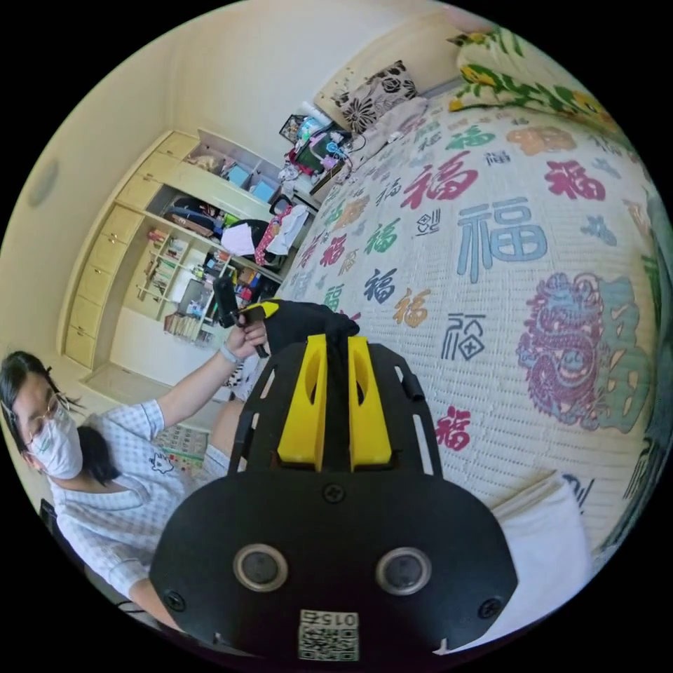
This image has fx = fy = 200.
Input: what depth is the point at x=313, y=180 at
Report lengths in inches. Round it.
Output: 64 in.
Input: Can you tell if the point at x=340, y=176 is more than 20 in away from the camera?
Output: Yes.
Input: Between the point at x=322, y=513 and the point at x=433, y=284, which is at greater depth?
Output: The point at x=433, y=284.
Input: how about the point at x=161, y=307, is it farther than 200 in from the camera
Output: No.
Input: What's the z-distance of the point at x=431, y=232 from the camera (inches)? Round it.
Output: 13 in.
